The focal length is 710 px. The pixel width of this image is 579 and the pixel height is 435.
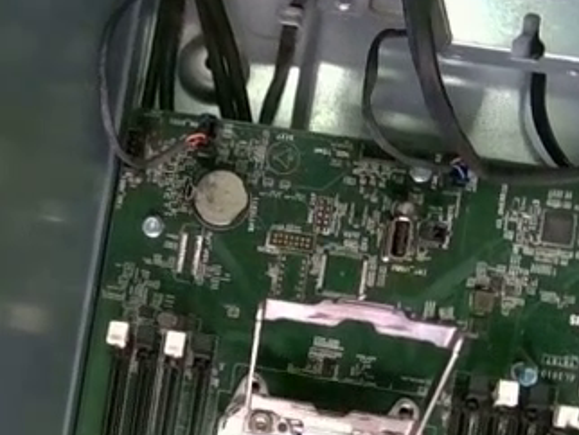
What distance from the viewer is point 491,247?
26.6 centimetres

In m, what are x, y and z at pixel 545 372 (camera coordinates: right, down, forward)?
(0.092, 0.056, 0.262)

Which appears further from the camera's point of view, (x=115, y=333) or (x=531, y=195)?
(x=531, y=195)

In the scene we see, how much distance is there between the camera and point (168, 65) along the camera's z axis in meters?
0.28

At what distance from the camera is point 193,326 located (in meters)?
0.26

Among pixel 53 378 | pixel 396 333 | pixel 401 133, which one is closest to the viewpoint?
pixel 53 378

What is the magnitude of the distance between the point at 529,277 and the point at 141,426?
0.15m

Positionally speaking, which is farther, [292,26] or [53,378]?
[292,26]

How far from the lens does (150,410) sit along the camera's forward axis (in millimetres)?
254

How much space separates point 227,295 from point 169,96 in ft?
0.28

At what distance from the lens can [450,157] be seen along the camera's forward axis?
0.27 metres

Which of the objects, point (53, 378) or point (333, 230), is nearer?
point (53, 378)

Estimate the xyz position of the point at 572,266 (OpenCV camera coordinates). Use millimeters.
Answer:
(102, 18, 266)

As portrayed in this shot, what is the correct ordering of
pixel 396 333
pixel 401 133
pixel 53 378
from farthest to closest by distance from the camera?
pixel 401 133 > pixel 396 333 > pixel 53 378

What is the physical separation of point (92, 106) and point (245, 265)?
0.261 feet

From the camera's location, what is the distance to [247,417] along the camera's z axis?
251mm

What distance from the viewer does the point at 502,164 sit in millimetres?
261

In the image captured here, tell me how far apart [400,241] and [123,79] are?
115mm

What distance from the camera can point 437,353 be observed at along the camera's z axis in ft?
0.86

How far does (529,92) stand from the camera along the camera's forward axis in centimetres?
27.8

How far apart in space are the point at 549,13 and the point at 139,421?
18.6 cm

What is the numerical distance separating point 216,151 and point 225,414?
0.10m

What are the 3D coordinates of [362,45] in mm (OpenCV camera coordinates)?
(28, -67, 287)
